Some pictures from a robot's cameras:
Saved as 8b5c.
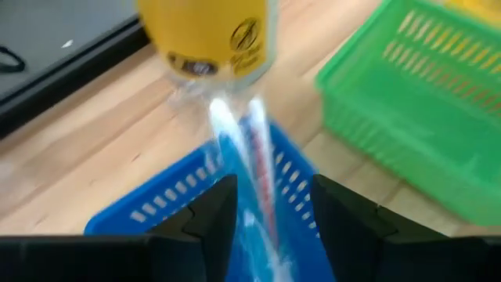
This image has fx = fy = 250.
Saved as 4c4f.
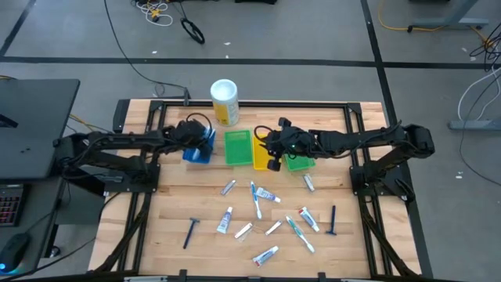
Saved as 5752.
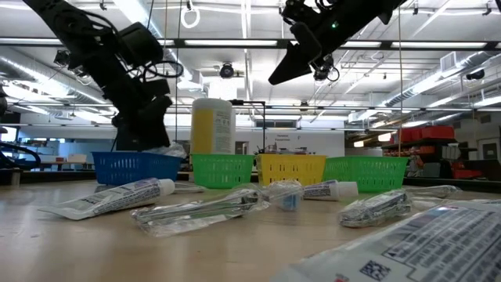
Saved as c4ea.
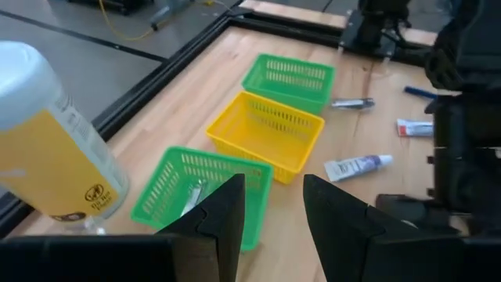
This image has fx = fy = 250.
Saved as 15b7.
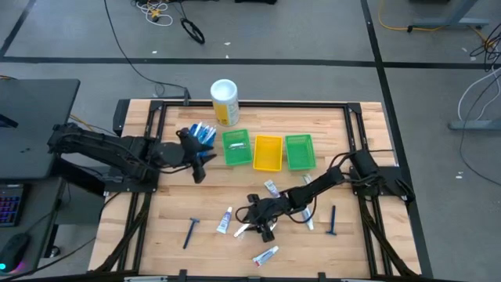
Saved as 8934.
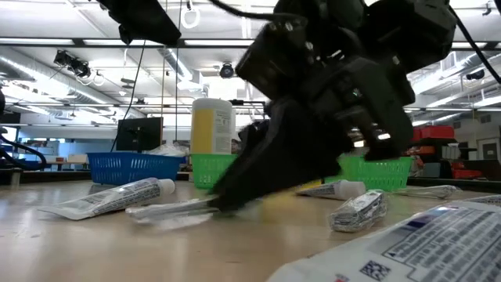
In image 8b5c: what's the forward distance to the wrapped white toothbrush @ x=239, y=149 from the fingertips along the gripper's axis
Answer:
2.5cm
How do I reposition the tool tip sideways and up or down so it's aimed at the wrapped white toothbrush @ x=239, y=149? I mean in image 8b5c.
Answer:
left 1.7cm, up 0.8cm
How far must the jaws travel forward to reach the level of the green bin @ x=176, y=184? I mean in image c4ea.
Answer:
23.2cm
